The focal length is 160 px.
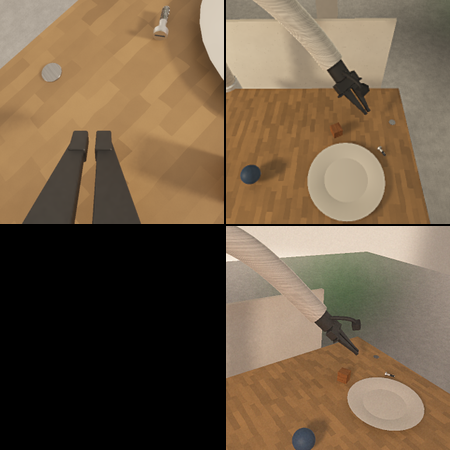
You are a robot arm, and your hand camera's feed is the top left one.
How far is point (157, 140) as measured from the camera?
0.151m

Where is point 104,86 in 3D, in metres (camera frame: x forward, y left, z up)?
(0.169, 0.008, 0.026)

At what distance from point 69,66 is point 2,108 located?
0.282 ft

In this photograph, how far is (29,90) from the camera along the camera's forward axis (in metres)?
0.177

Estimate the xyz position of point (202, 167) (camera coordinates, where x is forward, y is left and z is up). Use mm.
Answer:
(142, -77, -47)

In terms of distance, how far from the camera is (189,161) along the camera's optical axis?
144 millimetres

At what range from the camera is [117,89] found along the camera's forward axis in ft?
0.549

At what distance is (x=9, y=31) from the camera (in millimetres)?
1028

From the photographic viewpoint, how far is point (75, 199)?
72 mm

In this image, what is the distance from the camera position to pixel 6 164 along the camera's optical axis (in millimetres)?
158

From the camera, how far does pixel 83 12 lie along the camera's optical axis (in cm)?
19.8

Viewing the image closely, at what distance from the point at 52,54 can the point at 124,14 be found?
96 millimetres

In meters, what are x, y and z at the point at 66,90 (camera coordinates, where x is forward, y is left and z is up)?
(0.173, 0.048, 0.023)

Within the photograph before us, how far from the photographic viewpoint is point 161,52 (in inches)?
6.83

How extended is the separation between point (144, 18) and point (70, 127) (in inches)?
5.76

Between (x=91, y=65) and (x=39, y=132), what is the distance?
90 millimetres
